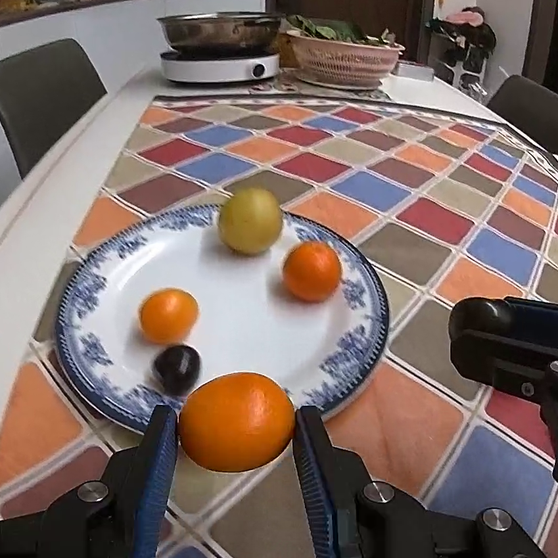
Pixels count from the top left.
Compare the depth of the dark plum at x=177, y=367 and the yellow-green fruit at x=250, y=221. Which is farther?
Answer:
yellow-green fruit
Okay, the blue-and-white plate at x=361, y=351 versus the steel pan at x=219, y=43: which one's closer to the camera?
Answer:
blue-and-white plate
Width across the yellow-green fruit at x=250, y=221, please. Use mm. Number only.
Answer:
47
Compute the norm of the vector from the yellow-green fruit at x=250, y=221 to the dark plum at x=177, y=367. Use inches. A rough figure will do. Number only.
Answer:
5
